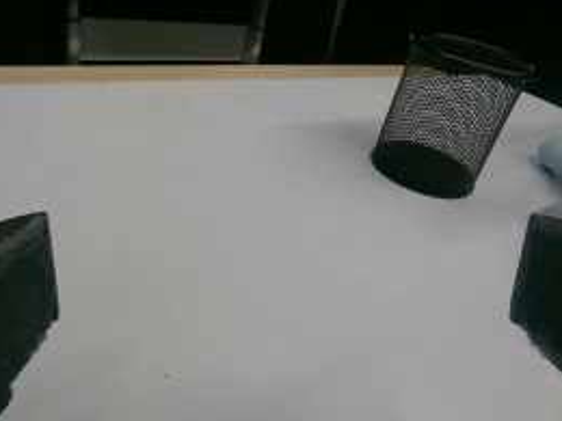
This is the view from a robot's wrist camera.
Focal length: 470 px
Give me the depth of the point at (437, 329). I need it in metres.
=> Close to 0.245 m.
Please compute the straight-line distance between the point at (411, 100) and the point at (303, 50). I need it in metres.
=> Straight line: 1.998 m.
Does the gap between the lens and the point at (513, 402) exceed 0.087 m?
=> Yes.
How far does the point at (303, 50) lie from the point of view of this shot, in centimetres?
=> Roughly 222.2 cm from the viewpoint.
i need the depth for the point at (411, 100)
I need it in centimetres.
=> 34.4 cm or so.
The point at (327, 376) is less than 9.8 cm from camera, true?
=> No.
